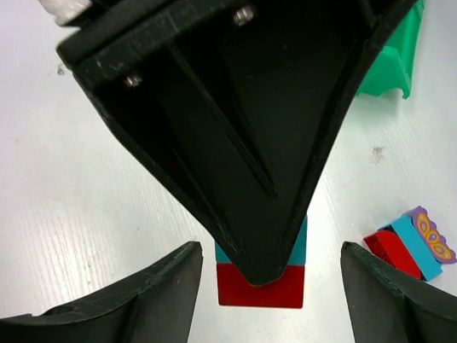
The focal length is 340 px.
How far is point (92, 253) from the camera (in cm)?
31.1
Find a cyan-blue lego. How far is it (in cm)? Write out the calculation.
Pixel: (430, 269)
Edge pixels: (398, 218), (435, 276)
Size in the image = sqrt((435 - 398)^2 + (276 - 218)^2) = 69 px
True size: about 6.3 cm
Distance = focal length * true size / size in the image = 340 * 6.3 / 69 = 31.0 cm
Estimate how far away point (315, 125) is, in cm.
8.7
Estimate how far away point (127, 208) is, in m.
0.325
